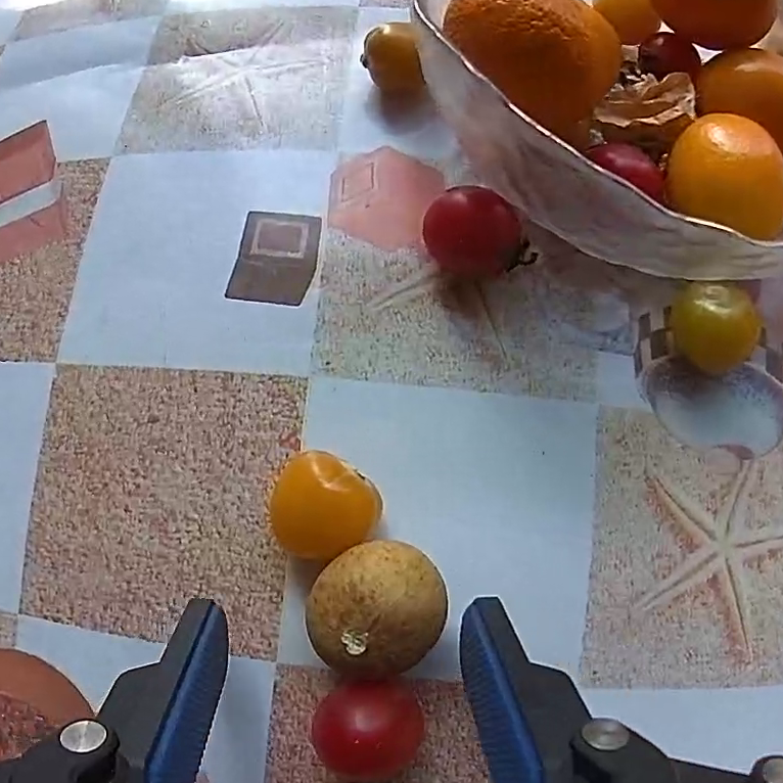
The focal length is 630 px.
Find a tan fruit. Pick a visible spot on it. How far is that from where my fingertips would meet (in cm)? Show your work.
Where the fingertips would meet: at (346, 631), depth ≈ 12.9 cm
Tan fruit: at (376, 610), depth ≈ 10.6 cm
Ahead = object depth - fingertip depth = 10.6 - 12.9 = -2.3 cm
Right of the fingertips ≈ 0.5 cm
Down from the fingertips ≈ -1.0 cm
Total distance = sqrt(ahead^2 + right^2 + down^2) = sqrt((-2.3)^2 + 0.5^2 + (-1.0)^2) = 2.6 cm
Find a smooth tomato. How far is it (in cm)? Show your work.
Pixel: (325, 504)
Edge pixels: (288, 552), (350, 466)
Size in pixels = sqrt((350 - 288)^2 + (552 - 466)^2) = 106 px
True size ≈ 2.1 cm
Distance = focal length * true size / size in pixels = 630 * 2.1 / 106 = 12.5 cm
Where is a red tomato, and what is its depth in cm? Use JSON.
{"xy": [370, 722], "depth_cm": 10.7}
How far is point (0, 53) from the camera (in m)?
0.172
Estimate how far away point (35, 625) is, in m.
0.135
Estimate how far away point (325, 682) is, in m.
0.128
